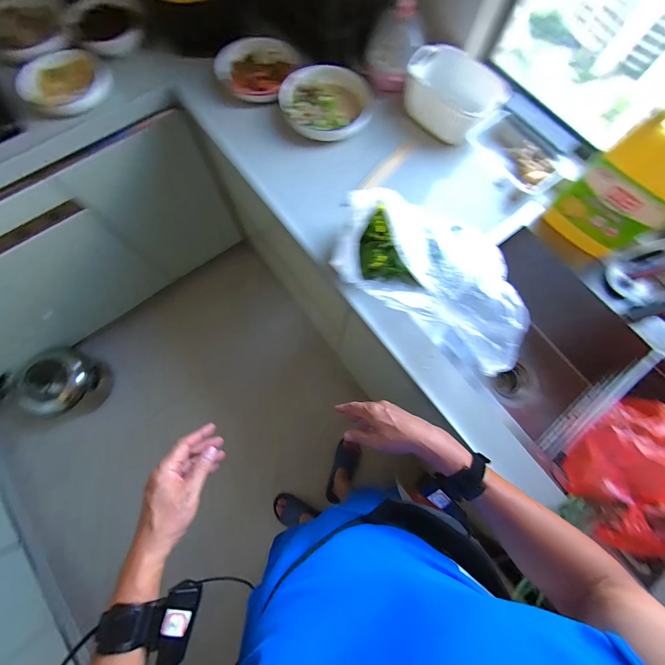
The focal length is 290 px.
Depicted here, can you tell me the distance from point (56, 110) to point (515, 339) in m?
1.153

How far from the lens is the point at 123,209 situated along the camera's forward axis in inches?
46.37

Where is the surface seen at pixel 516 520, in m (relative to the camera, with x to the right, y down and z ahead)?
(0.229, 0.234, 0.357)

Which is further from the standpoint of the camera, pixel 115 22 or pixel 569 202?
pixel 115 22

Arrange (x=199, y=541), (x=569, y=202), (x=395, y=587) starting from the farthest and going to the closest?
(x=199, y=541), (x=569, y=202), (x=395, y=587)

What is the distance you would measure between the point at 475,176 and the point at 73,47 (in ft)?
3.632

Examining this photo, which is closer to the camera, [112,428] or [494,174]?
[494,174]

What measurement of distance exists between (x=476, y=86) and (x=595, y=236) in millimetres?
451

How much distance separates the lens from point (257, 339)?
1.677m

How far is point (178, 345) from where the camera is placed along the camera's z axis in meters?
1.599

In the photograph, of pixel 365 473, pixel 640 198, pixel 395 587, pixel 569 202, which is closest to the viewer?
pixel 395 587

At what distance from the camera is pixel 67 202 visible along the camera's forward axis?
0.947 m

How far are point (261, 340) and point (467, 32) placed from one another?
145.1 centimetres

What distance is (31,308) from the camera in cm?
117.0

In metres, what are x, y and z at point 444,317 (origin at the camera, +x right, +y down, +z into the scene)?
(0.175, -0.024, 0.447)

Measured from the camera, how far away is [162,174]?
3.949 feet

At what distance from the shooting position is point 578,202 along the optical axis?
61.1 centimetres

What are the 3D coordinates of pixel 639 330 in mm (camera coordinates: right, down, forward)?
(666, -5, 622)

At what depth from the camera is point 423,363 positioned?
595 mm

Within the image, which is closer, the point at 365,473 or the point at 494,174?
the point at 494,174

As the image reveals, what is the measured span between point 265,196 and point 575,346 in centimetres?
88.3

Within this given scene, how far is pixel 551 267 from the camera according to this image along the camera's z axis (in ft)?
2.368

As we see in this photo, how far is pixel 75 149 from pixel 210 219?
67.4 centimetres
